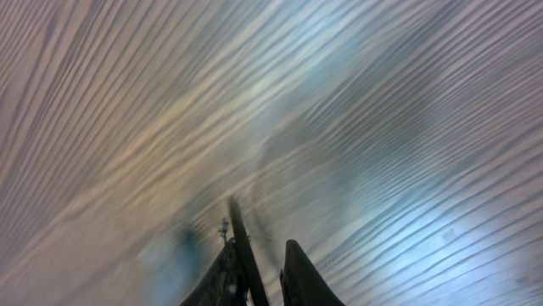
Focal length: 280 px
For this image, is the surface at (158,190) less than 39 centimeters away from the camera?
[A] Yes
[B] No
[A] Yes

